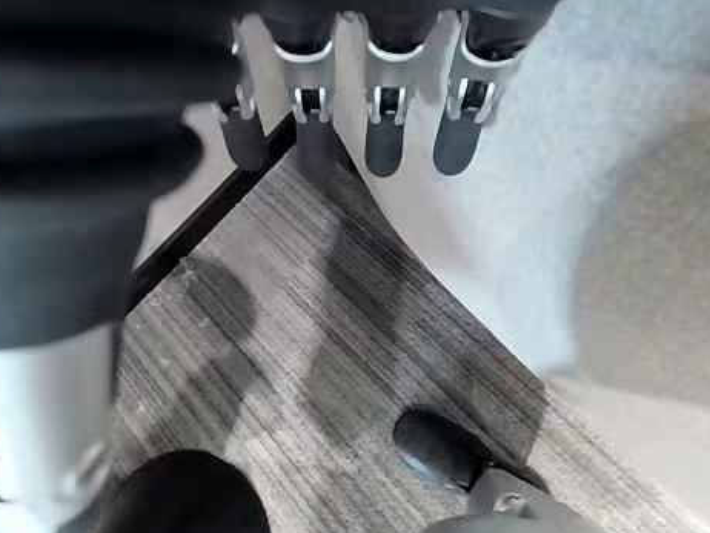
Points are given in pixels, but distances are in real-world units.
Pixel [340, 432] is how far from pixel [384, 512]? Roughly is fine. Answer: About 4 in.
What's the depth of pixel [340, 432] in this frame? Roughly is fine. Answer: About 25 in.
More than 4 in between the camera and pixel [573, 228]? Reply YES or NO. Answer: YES.
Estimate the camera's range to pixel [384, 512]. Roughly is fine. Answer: About 24 in.
